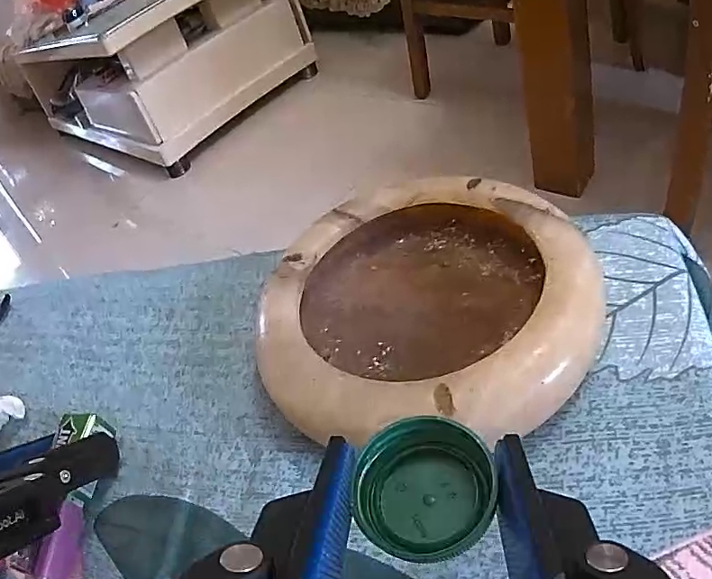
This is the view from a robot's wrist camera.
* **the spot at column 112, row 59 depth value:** 1.490 m
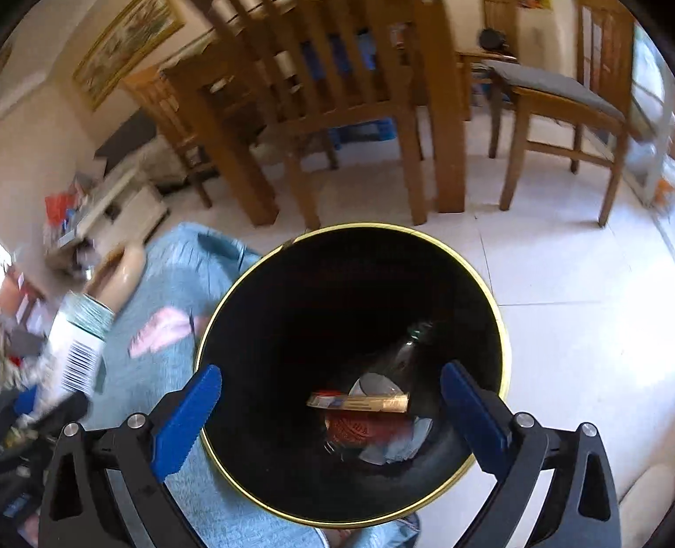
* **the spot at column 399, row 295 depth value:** 0.275 m
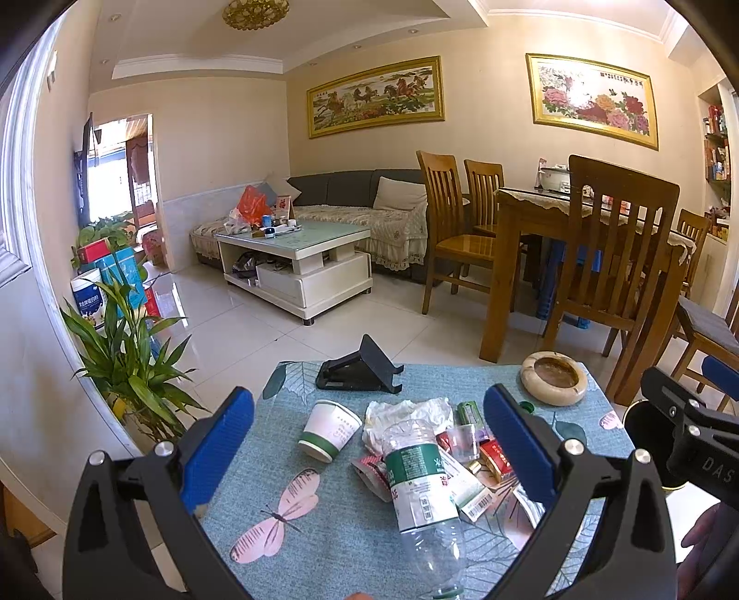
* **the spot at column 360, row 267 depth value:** 1.817 m
